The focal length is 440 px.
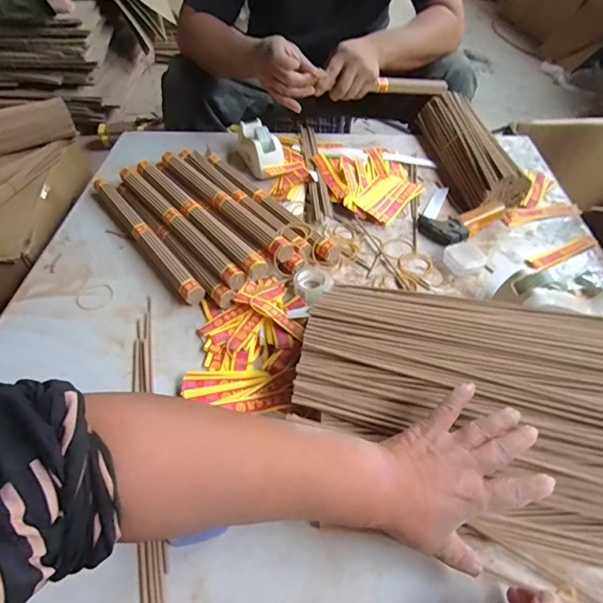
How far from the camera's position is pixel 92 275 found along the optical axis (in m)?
0.582

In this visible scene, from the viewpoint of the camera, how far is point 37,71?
147.8cm

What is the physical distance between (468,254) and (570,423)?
10.36 inches

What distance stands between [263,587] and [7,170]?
80.2 centimetres

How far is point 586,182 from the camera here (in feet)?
3.295

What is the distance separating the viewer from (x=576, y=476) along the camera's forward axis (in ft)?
1.260

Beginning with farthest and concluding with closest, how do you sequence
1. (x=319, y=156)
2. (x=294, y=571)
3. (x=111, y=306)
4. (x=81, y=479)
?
1. (x=319, y=156)
2. (x=111, y=306)
3. (x=294, y=571)
4. (x=81, y=479)

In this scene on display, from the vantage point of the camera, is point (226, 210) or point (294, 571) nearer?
point (294, 571)

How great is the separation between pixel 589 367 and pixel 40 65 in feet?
5.790

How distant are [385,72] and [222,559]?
0.880 meters

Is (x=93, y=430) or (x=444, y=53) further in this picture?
(x=444, y=53)

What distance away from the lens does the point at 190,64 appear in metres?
0.879

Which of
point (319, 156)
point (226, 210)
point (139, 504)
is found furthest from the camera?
point (319, 156)

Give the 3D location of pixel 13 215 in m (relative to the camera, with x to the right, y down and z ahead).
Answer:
(-0.474, -0.141, 0.719)

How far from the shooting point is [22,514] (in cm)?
17.4

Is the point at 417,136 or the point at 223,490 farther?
the point at 417,136

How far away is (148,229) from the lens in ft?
1.999

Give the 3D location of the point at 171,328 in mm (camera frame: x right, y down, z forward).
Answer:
(-157, 32, 526)

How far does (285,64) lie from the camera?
68.3cm

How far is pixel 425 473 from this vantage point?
308 millimetres

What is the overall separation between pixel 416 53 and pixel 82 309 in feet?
2.525

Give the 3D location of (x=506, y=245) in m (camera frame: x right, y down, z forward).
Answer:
(0.292, -0.080, 0.623)

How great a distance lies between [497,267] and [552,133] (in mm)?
524
